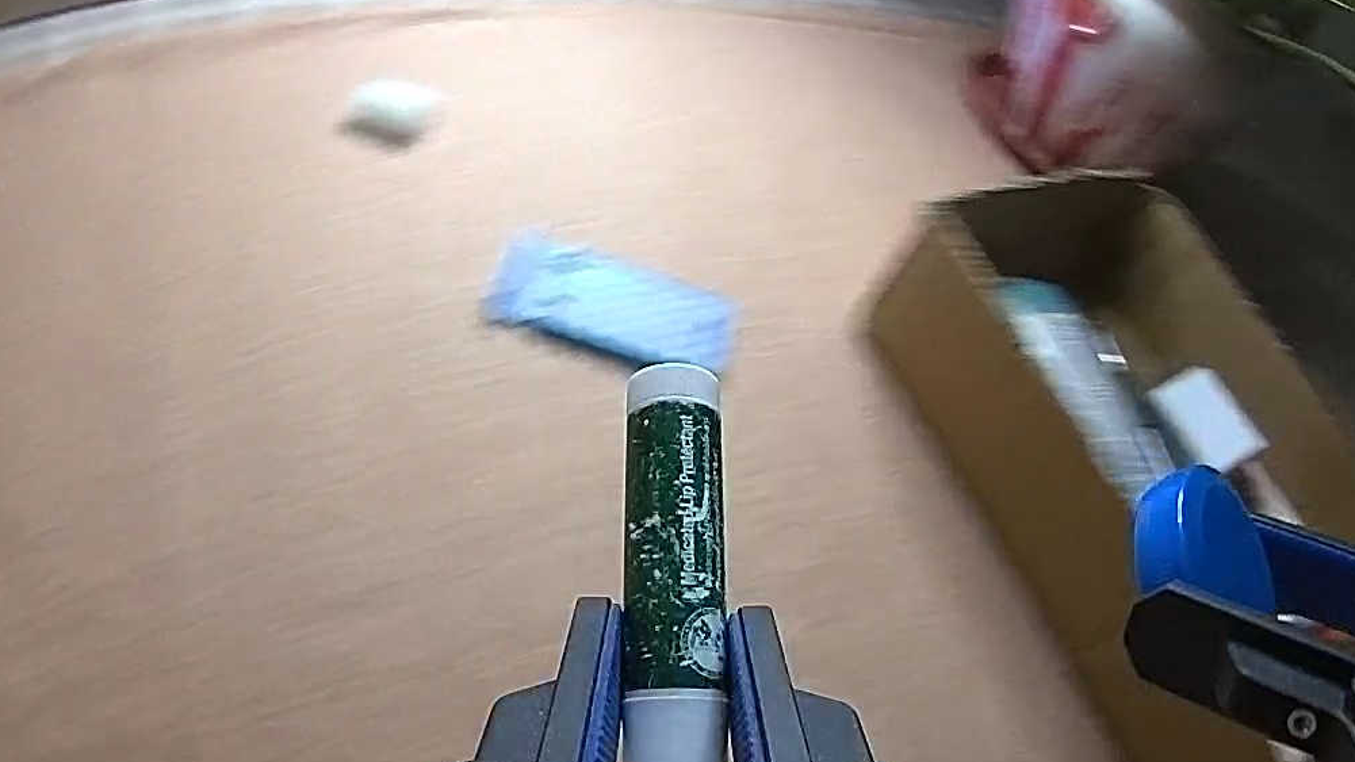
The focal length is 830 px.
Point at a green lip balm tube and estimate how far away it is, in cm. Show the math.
Location: (672, 551)
Endpoints: (623, 588), (726, 588)
Span in pixels = 726 - 623 = 103 px
True span ≈ 1.5 cm
Distance = focal length · true span / span in pixels = 830 · 1.5 / 103 = 12.1 cm
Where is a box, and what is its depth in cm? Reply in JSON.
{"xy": [994, 349], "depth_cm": 25.5}
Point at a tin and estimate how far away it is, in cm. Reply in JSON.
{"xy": [1204, 540], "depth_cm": 13.5}
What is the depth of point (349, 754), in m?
0.186
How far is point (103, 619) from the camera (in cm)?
18.2
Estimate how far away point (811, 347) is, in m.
0.306
